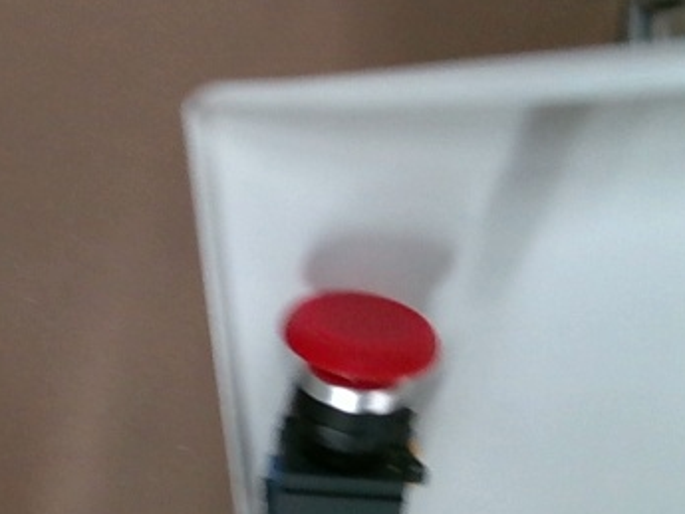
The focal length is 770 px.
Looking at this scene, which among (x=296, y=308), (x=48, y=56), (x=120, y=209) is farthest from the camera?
(x=120, y=209)

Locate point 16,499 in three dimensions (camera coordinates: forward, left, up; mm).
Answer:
(395, 176, -132)

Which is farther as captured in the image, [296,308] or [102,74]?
[102,74]

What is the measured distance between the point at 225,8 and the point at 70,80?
0.243ft

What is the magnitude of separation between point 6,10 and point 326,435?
219 millimetres

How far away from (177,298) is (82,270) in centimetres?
4.7

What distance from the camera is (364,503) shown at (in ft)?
0.953

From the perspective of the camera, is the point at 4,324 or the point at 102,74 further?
the point at 4,324

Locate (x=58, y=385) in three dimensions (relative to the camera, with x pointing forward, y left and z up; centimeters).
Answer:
(37.4, 14.4, -6.6)

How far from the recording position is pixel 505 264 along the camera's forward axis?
31.3 centimetres

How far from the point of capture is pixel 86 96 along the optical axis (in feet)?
1.071

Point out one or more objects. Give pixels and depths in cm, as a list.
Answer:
- red button [356, 427]: 28.5 cm

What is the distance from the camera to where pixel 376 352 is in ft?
0.907

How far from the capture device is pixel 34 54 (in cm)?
31.8

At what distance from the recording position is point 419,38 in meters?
0.336

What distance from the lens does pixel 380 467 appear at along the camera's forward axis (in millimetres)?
292

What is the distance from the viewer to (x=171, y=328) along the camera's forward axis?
1.217 ft

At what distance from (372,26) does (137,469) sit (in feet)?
0.823
